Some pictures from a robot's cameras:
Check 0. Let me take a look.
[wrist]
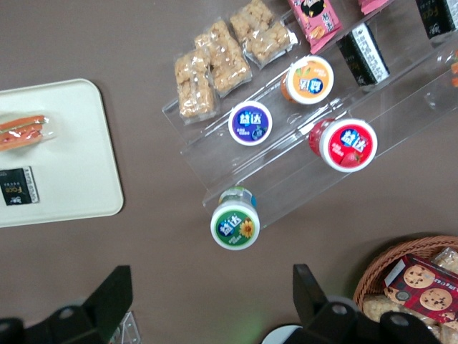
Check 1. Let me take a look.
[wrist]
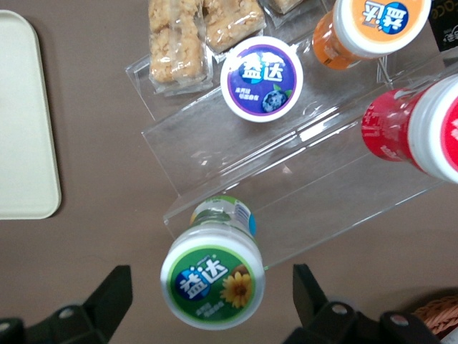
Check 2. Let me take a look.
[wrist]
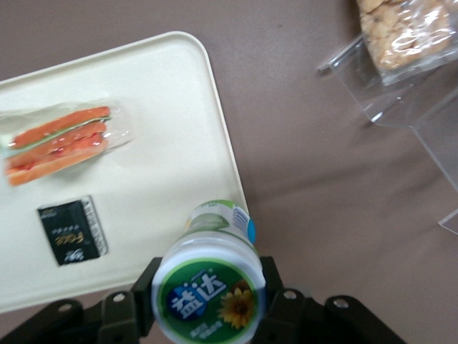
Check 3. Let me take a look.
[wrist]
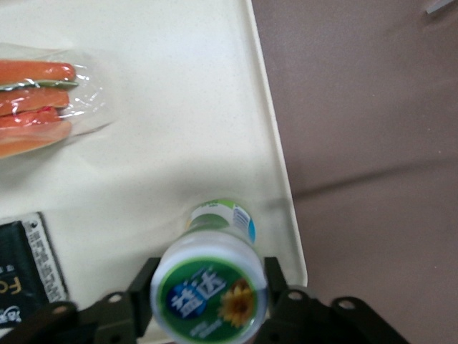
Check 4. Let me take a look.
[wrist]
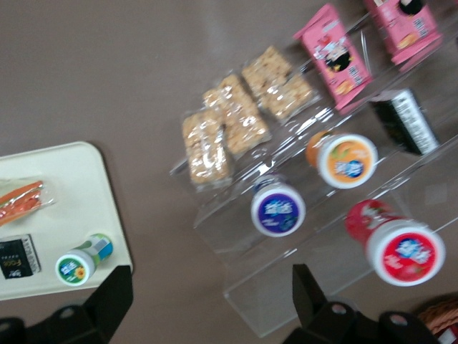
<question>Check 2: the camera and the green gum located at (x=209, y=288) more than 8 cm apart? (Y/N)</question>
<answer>Y</answer>
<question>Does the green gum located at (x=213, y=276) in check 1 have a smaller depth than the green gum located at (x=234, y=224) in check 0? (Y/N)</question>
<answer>Y</answer>
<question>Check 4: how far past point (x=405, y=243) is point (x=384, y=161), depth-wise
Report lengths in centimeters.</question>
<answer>Approx. 20.4 cm</answer>
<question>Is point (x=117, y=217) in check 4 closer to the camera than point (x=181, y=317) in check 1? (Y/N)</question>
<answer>N</answer>
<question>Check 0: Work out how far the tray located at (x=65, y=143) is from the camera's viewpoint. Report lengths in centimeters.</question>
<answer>Approx. 53.7 cm</answer>
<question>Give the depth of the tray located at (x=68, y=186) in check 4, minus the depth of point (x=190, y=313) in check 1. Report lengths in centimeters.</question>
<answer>33.9 cm</answer>
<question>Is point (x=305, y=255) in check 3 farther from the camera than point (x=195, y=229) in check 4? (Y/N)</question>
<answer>N</answer>
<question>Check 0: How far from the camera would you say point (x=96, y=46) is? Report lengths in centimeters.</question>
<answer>Approx. 49.7 cm</answer>
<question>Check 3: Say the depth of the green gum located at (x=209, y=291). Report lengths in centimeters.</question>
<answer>Approx. 12.2 cm</answer>
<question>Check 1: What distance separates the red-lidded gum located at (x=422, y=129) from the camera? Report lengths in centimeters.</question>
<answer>Approx. 12.8 cm</answer>
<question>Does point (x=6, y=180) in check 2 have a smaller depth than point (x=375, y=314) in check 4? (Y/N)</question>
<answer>Y</answer>
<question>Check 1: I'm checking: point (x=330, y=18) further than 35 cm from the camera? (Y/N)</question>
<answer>N</answer>
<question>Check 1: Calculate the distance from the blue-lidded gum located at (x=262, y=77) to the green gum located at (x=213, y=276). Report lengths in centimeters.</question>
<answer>Approx. 12.4 cm</answer>
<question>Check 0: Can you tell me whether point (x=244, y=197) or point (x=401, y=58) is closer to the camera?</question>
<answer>Point (x=244, y=197)</answer>
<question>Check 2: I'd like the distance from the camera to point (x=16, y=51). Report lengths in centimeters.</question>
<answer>Approx. 30.7 cm</answer>
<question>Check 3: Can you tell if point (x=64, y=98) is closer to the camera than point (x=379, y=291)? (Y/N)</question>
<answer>Y</answer>
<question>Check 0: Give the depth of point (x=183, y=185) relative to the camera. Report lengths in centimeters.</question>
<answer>Approx. 54.3 cm</answer>
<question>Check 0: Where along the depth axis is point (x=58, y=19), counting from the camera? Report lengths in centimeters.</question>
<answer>Approx. 49.1 cm</answer>
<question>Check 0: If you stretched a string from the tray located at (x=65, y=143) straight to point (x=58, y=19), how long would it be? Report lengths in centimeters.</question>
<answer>Approx. 22.3 cm</answer>
